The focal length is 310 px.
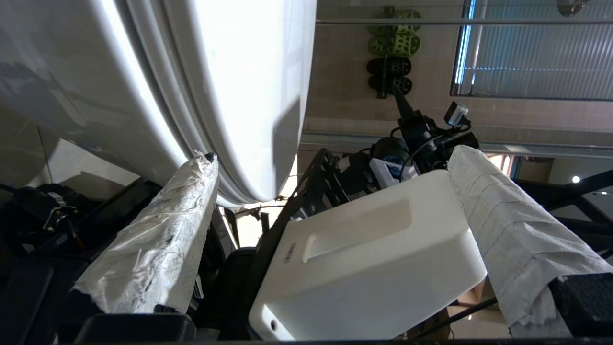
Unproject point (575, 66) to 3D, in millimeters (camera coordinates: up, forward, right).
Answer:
(569, 1561, 1366)

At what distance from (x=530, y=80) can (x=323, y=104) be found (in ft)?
3.648

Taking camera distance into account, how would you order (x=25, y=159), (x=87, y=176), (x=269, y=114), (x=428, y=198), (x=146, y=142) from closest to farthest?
(x=146, y=142) < (x=269, y=114) < (x=428, y=198) < (x=25, y=159) < (x=87, y=176)

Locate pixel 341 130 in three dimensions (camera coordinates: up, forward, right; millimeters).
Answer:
(208, 1349, 151)

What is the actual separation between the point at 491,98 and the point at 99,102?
191.5cm

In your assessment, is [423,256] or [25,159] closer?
[423,256]

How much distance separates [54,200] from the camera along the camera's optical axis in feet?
1.246

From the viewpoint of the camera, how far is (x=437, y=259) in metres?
0.293

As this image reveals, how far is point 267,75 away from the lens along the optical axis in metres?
0.254

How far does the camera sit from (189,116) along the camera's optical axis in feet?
0.599

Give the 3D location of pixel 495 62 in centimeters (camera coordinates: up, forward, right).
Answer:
(62.4, 164.7, 101.0)

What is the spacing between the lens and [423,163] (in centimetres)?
64.0

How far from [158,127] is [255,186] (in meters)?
0.095

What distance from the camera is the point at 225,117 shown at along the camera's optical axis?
0.187 m

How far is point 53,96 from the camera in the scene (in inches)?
7.57

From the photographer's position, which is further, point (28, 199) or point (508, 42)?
point (508, 42)

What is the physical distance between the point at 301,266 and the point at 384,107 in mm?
1569

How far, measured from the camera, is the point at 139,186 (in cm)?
46.5

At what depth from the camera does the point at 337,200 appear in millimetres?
682

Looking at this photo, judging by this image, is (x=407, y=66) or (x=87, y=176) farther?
(x=407, y=66)

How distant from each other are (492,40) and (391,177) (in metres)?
1.458

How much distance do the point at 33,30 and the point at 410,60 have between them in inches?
71.03

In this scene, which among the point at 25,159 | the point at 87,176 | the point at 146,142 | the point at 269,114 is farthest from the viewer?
the point at 87,176
